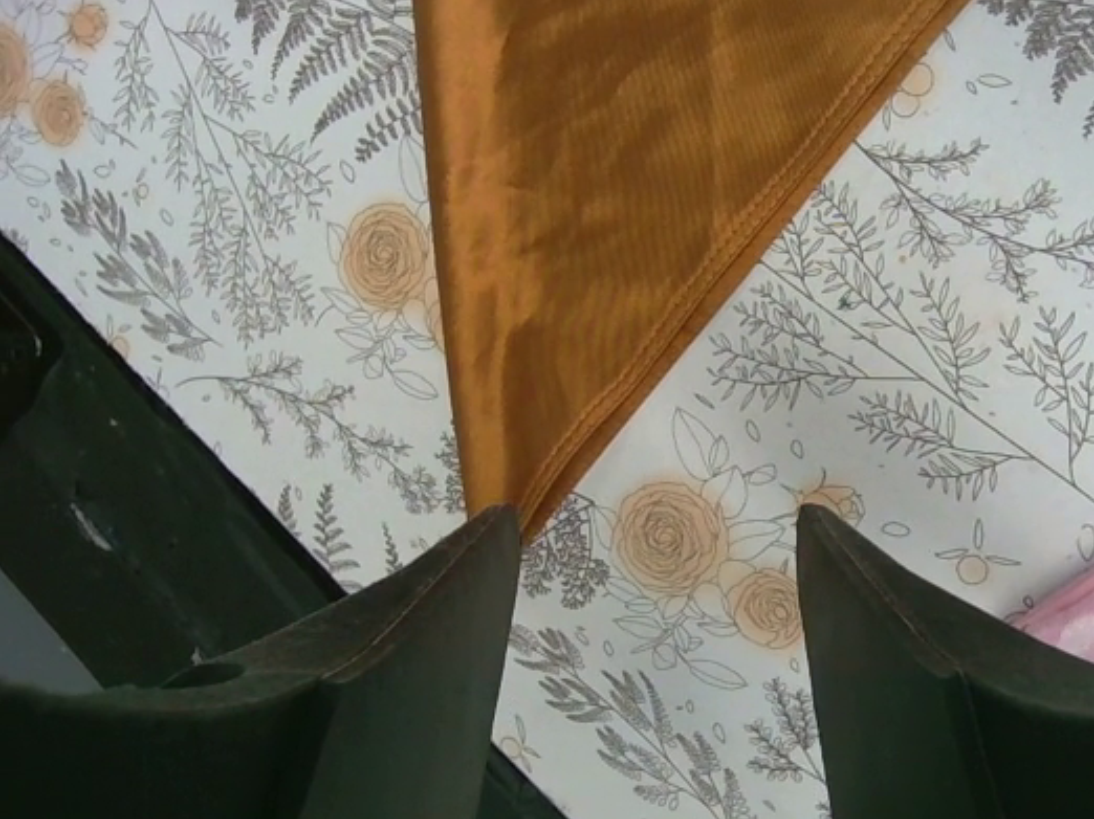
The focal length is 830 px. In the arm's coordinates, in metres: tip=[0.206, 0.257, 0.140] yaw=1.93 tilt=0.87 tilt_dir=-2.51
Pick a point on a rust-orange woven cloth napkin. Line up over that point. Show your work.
Rust-orange woven cloth napkin: pixel (646, 76)
Spot straight below the gripper: (776, 464)
Error right in the image ≈ -0.042 m
Error up in the image ≈ 0.127 m
Image right, in the arm's axes = (cos(yaw), sin(yaw)) = (cos(1.93), sin(1.93)) = (-0.352, 0.936)
Image up, in the arm's axes = (-sin(yaw), cos(yaw)) = (-0.936, -0.352)
Move = error right × image right + error up × image up = -0.042 × (-0.352, 0.936) + 0.127 × (-0.936, -0.352) = (-0.104, -0.084) m
Target = tip + move = (0.206, 0.257) + (-0.104, -0.084) = (0.102, 0.173) m
Distance to move = √((-0.104)² + (-0.084)²) = 0.134 m
Already lined up (within 0.02 m)? 0.134 ≥ 0.02, so no
